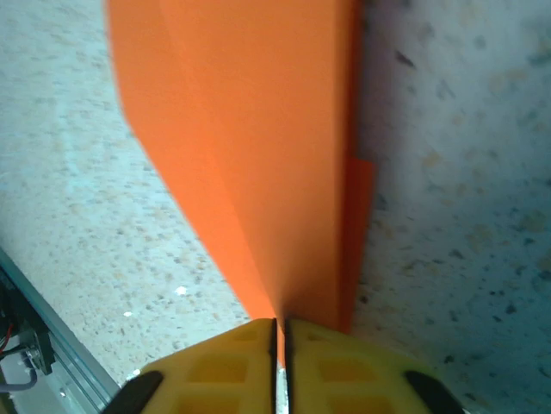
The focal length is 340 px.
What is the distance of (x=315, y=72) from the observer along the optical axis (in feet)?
0.22

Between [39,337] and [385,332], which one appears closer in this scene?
[385,332]

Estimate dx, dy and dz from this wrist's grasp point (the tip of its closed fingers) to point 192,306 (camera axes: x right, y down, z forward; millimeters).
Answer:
(-36, 5, 46)

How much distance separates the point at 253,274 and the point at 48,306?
0.30m

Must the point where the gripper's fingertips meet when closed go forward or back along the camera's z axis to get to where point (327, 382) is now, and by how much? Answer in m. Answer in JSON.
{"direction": "back", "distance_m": 0.033}

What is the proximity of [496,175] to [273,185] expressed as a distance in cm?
4.6

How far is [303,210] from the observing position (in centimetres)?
7.8

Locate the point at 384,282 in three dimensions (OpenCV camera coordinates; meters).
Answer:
(0.025, 0.017, 0.079)

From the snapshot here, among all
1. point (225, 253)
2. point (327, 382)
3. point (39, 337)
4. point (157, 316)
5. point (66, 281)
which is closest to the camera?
point (327, 382)

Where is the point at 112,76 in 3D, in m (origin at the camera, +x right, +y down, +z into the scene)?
(-0.063, -0.051, 0.128)

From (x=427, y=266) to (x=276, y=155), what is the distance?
4.1cm

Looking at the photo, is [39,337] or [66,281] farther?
[39,337]

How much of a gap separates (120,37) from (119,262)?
0.11 meters

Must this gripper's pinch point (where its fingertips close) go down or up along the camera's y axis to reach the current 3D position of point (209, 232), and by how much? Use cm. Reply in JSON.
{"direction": "up", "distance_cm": 2.7}

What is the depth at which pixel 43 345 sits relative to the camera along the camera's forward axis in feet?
1.09

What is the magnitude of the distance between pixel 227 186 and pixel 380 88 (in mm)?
47

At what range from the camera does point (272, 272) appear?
9.1 centimetres

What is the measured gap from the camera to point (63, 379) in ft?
1.11

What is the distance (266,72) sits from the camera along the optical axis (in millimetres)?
73

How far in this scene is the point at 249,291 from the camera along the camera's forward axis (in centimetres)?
10.5

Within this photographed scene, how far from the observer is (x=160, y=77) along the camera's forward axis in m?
0.10

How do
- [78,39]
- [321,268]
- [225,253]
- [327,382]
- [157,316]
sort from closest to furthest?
[327,382] < [321,268] < [225,253] < [78,39] < [157,316]

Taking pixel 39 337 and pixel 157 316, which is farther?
pixel 39 337

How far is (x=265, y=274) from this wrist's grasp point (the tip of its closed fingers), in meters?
0.02

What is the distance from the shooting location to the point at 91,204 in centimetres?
17.4

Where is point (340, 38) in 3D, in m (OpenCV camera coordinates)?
(0.012, -0.032, 0.063)

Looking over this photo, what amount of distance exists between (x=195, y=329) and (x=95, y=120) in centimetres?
10.0
